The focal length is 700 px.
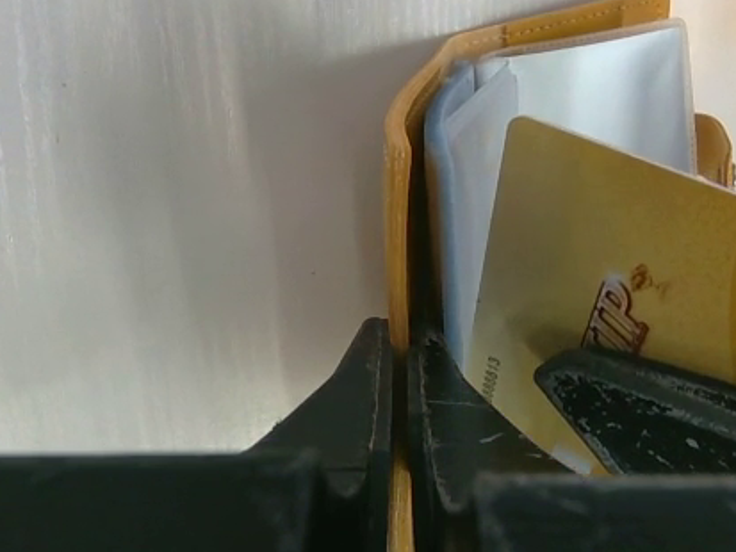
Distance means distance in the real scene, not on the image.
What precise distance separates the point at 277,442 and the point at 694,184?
6.9cm

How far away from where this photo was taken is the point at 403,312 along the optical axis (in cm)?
12.4

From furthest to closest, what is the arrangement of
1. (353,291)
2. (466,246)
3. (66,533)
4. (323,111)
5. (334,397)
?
(353,291), (323,111), (466,246), (334,397), (66,533)

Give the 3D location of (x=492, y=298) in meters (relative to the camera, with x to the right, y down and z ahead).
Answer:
(0.023, 0.004, 0.130)

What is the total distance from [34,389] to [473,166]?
101 mm

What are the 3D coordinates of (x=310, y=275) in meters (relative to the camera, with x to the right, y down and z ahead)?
(-0.014, 0.000, 0.175)

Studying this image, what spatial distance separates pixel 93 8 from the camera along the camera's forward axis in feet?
0.428

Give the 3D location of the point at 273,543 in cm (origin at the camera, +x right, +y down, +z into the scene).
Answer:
(-0.4, 1.2, 3.3)

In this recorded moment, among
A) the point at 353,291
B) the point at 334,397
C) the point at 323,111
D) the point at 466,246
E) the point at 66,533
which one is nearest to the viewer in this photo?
the point at 66,533

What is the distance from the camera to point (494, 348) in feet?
0.443

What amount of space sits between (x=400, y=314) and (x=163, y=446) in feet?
0.255

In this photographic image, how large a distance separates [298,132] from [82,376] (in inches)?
2.81

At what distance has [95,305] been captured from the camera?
0.488ft

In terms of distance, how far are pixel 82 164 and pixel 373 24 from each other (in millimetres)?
73

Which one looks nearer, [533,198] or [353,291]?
[533,198]

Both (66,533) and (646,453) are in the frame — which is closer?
(66,533)

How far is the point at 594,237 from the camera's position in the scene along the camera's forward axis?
0.113 metres

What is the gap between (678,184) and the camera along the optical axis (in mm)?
101

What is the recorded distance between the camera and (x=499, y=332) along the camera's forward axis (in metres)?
0.133

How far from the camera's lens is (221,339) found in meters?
0.168

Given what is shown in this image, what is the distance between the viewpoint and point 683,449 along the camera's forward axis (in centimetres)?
11.1

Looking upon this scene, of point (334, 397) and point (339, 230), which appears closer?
point (334, 397)

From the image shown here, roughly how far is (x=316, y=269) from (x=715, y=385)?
0.097 metres
